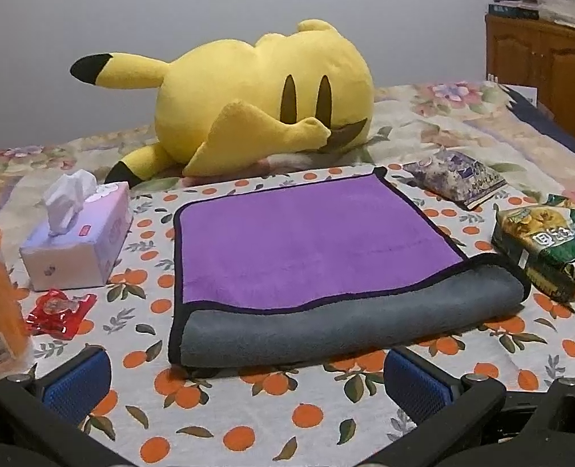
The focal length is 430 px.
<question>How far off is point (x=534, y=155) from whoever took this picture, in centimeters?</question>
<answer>It's 72.4 cm away.</answer>
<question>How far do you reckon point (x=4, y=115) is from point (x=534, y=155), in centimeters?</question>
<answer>Estimated: 189.9 cm.</answer>
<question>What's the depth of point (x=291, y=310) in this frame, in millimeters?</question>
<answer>Point (x=291, y=310) sits about 349 mm away.</answer>
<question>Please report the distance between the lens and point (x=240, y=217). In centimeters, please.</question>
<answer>The depth is 51.8 cm.</answer>
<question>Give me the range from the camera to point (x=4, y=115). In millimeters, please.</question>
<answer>Around 1492 mm.</answer>
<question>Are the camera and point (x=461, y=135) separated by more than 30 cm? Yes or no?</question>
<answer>Yes</answer>
